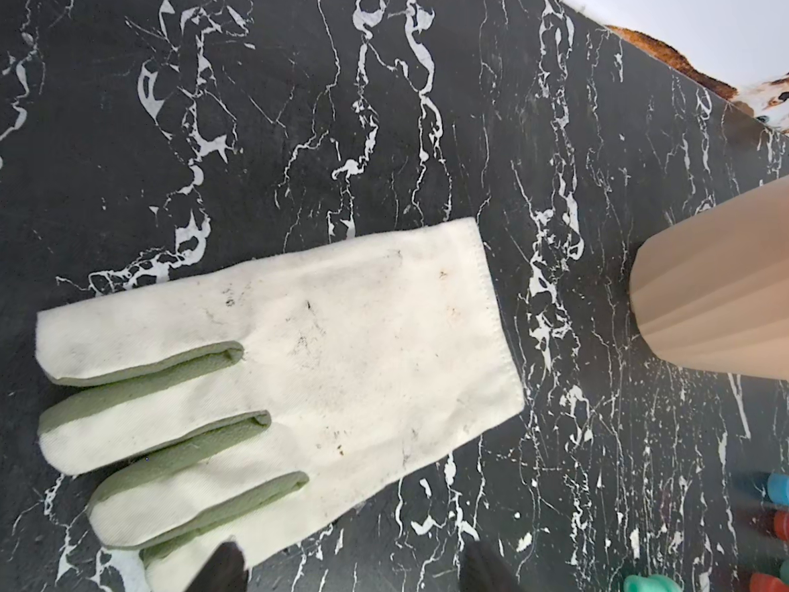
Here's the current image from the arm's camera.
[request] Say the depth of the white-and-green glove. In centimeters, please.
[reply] 24.3 centimeters.
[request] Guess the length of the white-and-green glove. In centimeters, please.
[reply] 25.7 centimeters.
